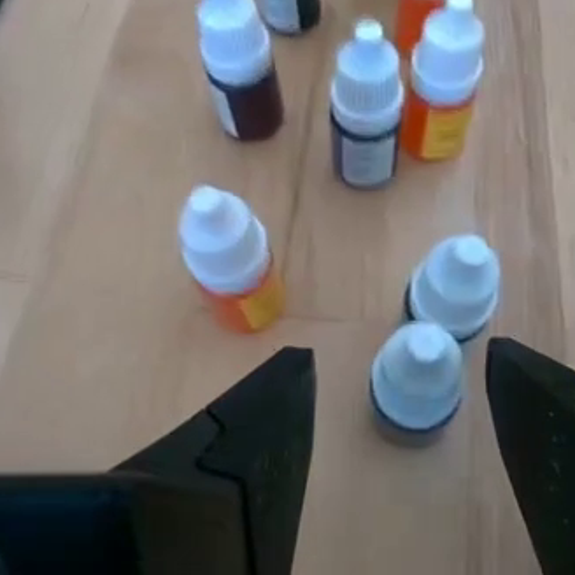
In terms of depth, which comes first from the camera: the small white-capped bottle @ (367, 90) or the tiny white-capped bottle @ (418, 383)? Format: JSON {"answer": "tiny white-capped bottle"}
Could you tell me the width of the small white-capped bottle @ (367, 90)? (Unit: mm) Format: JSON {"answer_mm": 17}
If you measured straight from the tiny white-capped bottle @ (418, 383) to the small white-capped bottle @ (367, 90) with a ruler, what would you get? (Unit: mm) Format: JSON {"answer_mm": 68}
